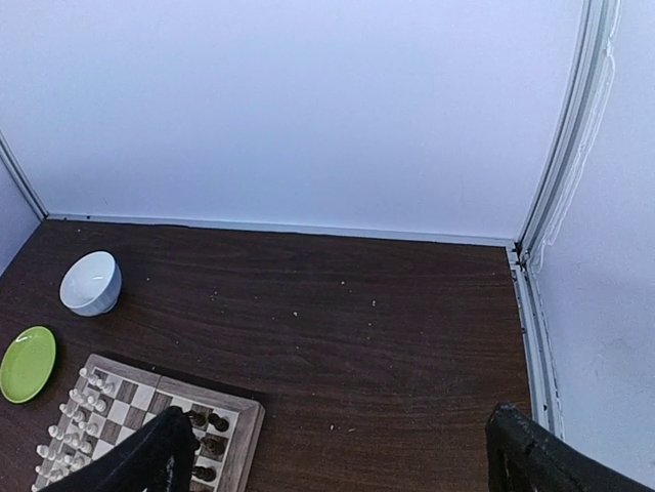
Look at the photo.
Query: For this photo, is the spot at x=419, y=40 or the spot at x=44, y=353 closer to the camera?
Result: spot at x=419, y=40
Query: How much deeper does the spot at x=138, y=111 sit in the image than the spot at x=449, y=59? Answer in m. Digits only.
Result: 0.12
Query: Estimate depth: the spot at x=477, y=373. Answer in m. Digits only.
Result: 0.40
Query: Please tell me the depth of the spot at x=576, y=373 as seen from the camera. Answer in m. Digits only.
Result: 0.36
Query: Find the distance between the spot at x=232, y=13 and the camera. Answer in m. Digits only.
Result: 0.38
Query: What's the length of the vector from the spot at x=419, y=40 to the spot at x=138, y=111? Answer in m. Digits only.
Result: 0.46
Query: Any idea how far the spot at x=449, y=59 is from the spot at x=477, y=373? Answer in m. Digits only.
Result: 0.40
